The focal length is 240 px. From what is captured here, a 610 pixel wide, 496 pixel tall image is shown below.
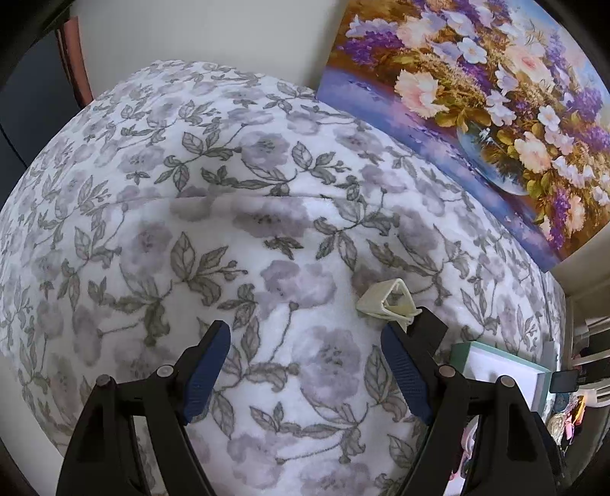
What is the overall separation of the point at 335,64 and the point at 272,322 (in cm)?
37.4

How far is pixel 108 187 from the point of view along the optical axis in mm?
211

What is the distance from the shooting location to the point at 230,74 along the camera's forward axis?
33.1 cm

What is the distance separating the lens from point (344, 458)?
6.34 inches

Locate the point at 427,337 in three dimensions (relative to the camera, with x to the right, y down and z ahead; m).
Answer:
(0.114, 0.069, 0.188)

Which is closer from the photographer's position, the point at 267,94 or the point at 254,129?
the point at 254,129

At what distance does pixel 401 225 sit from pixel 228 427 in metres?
0.27

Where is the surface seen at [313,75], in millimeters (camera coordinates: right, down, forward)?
(17, -344, 330)

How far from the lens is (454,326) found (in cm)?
22.4

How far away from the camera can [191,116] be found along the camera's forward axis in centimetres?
27.2

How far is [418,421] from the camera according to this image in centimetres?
18.3

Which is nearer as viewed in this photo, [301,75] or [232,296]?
[232,296]

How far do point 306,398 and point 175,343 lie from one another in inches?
4.88

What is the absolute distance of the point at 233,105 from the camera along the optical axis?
29.3 centimetres

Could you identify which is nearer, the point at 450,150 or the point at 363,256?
the point at 363,256

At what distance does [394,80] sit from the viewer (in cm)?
24.8

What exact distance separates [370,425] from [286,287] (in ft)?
0.52
